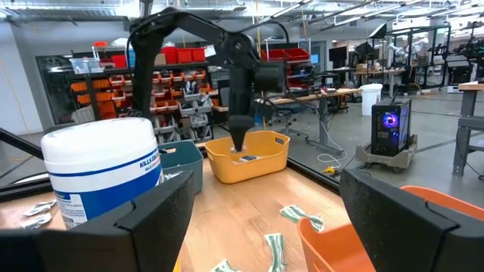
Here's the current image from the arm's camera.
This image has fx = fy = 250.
Query: With axes x forward, y left, z up, give the vector in metres that goes from the camera to the computer tower.
Result: (2.248, -1.362, 0.212)
Query: Determine the vector, in metres, from the camera's origin to the green-striped packet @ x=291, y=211, with components along x forward, y left, z up.
Result: (0.440, -0.087, -0.134)
